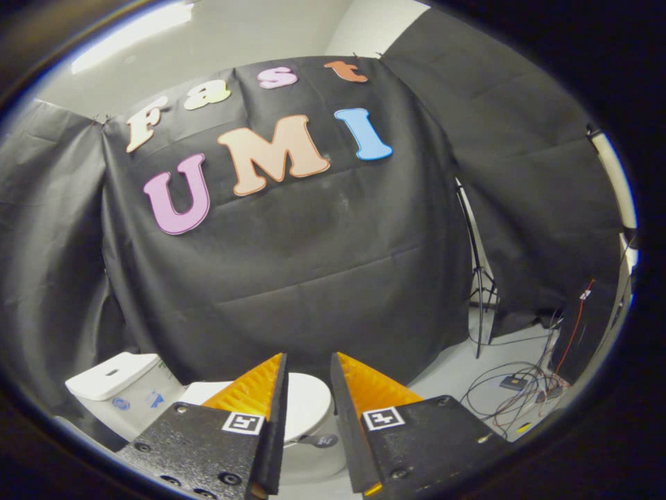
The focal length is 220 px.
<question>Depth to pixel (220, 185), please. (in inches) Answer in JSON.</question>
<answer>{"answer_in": 26.4}</answer>
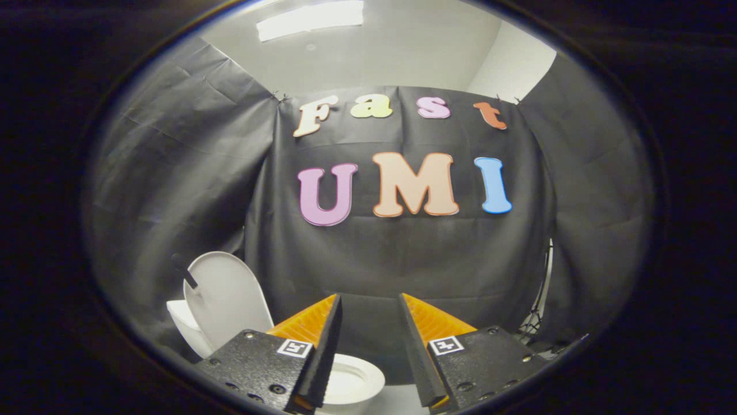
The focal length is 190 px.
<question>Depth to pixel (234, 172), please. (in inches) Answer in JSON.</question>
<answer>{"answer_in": 28.2}</answer>
